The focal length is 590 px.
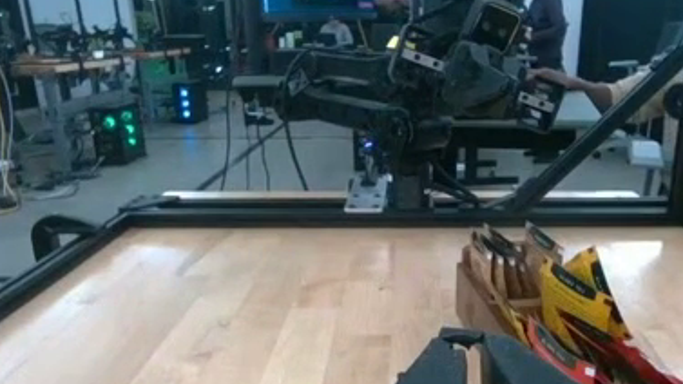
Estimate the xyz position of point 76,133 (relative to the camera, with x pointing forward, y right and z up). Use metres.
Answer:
(4.946, -2.061, 0.448)

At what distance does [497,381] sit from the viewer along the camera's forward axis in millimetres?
84

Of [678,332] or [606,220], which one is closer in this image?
[678,332]

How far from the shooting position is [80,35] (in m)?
5.008

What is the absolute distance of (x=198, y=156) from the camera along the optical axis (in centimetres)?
517.3

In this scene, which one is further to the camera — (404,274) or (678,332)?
(404,274)

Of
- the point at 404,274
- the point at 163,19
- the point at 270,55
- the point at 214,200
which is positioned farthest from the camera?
the point at 163,19

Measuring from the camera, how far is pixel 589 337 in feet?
1.132

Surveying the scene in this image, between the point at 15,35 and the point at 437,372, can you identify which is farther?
the point at 15,35

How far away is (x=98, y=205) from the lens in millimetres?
3917

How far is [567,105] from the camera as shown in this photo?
50.41 inches

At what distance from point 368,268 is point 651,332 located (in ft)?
0.938

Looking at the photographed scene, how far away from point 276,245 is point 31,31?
15.432ft

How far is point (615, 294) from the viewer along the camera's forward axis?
0.533 metres

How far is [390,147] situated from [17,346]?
0.441 meters

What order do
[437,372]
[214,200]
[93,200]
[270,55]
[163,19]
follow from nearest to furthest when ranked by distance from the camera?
[437,372], [214,200], [270,55], [93,200], [163,19]

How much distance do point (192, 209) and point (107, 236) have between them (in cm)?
11.2

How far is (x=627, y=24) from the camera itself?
433.6cm

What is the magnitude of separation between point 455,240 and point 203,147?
4.962 metres

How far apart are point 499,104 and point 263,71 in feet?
2.813

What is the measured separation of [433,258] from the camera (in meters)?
0.644

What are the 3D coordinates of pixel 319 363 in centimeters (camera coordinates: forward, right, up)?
(44.6, -1.6, -13.2)

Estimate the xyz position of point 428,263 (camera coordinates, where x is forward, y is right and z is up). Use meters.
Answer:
(0.632, 0.096, -0.078)
